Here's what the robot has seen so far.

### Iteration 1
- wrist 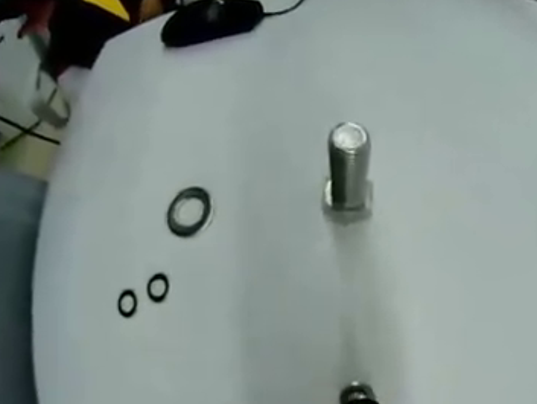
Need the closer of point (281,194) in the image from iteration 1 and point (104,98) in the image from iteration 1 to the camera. Of the two, point (281,194) in the image from iteration 1 and point (104,98) in the image from iteration 1, the one nearest the camera is point (281,194) in the image from iteration 1.
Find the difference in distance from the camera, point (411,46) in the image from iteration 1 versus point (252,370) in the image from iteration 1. The additional distance from the camera to point (411,46) in the image from iteration 1, beyond point (252,370) in the image from iteration 1, is 8.5 centimetres.

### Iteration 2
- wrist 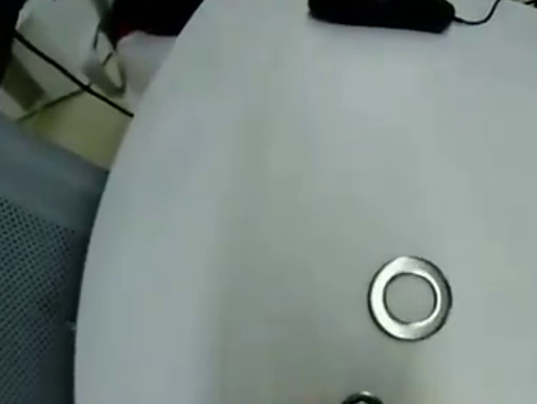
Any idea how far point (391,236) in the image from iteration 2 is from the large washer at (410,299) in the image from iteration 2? The actual distance between point (391,236) in the image from iteration 2 and the large washer at (410,299) in the image from iteration 2 is close to 2.8 centimetres.

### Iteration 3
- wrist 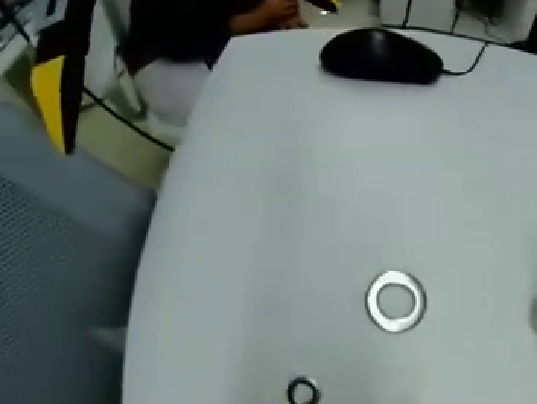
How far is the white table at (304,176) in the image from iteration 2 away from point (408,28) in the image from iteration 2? Going straight from the white table at (304,176) in the image from iteration 2 to point (408,28) in the image from iteration 2 covers 14.9 centimetres.

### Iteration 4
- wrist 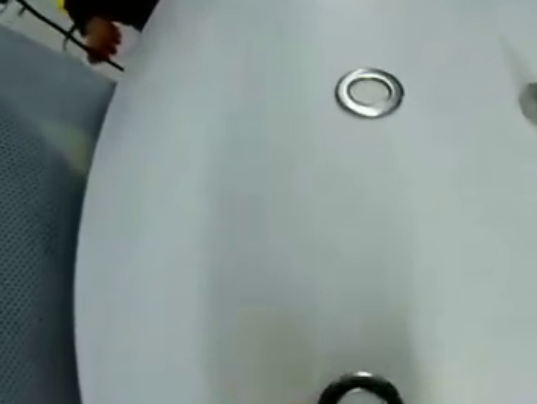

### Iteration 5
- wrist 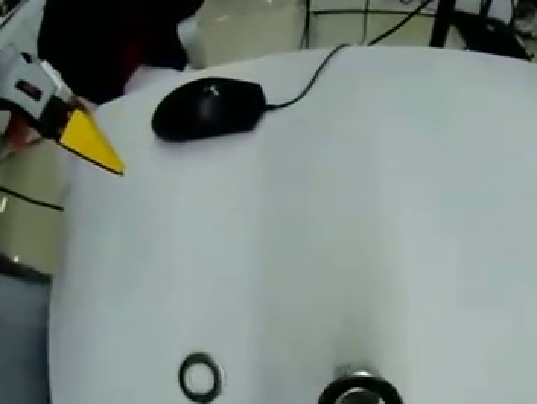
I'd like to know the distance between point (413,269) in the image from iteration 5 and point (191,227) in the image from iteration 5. Between point (413,269) in the image from iteration 5 and point (191,227) in the image from iteration 5, the distance is 16.5 centimetres.
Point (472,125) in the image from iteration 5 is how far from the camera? Measured from the camera, point (472,125) in the image from iteration 5 is 23.7 centimetres away.
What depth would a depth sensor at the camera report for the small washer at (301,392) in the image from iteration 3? The picture puts the small washer at (301,392) in the image from iteration 3 at a depth of 15.1 centimetres.
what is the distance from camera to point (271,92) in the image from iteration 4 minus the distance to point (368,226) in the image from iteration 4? From the camera, point (271,92) in the image from iteration 4 is more distant than point (368,226) in the image from iteration 4 by 4.4 centimetres.
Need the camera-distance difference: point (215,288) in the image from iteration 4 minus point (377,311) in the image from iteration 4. The range offset of point (215,288) in the image from iteration 4 beyond point (377,311) in the image from iteration 4 is 2.2 centimetres.
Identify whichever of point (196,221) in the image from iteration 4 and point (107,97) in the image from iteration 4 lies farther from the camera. From the camera's viewpoint, the farther of point (196,221) in the image from iteration 4 and point (107,97) in the image from iteration 4 is point (107,97) in the image from iteration 4.
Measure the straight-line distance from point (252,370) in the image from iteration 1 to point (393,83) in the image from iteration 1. The actual distance between point (252,370) in the image from iteration 1 and point (393,83) in the image from iteration 1 is close to 22.6 centimetres.
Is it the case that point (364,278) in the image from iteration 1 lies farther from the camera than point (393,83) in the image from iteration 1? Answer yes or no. no
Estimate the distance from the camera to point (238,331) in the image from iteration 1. The z-distance from the camera to point (238,331) in the image from iteration 1 is 17.4 centimetres.
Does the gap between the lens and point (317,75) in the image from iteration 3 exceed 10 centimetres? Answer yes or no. yes
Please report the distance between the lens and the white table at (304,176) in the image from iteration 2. The white table at (304,176) in the image from iteration 2 sits 15.5 centimetres from the camera.
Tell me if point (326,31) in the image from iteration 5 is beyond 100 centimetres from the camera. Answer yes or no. yes
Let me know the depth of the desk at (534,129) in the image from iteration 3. The desk at (534,129) in the image from iteration 3 is at a depth of 20.6 centimetres.
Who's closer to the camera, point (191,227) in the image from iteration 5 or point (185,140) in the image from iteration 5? Between point (191,227) in the image from iteration 5 and point (185,140) in the image from iteration 5, the one more in the foreground is point (191,227) in the image from iteration 5.
